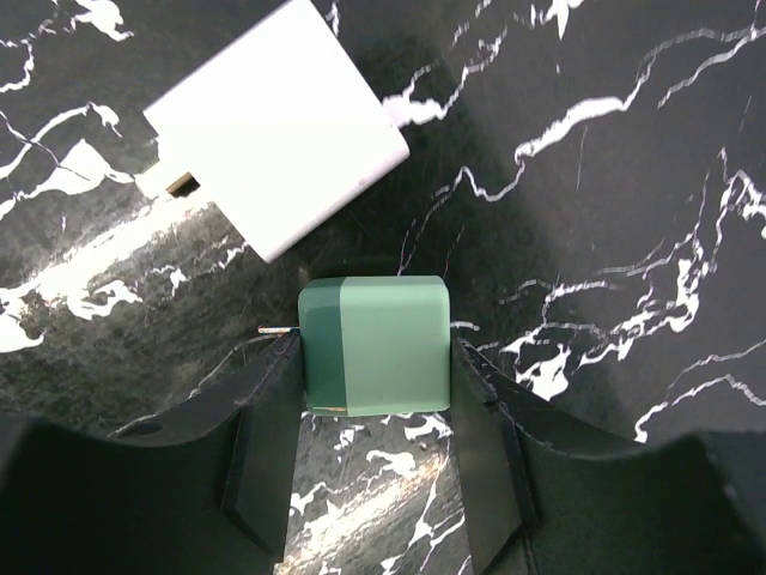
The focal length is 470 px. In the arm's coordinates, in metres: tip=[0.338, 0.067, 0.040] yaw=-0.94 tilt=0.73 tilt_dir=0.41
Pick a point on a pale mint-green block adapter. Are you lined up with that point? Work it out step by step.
Pale mint-green block adapter: pixel (374, 332)
Where the gripper would land if lowered vertically: (378, 352)
Error right in the image ≈ -0.003 m
Error up in the image ≈ 0.010 m
Image right, in the arm's axes = (cos(yaw), sin(yaw)) = (cos(-0.94), sin(-0.94)) = (0.590, -0.808)
Image up, in the arm's axes = (-sin(yaw), cos(yaw)) = (0.808, 0.590)
Move = error right × image right + error up × image up = -0.003 × (0.590, -0.808) + 0.010 × (0.808, 0.590) = (0.006, 0.008) m
Target = tip + move = (0.338, 0.067) + (0.006, 0.008) = (0.344, 0.075) m
Distance to move = √(0.006² + 0.008²) = 0.010 m
Lined up (within 0.02 m)? 0.010 < 0.02, so yes
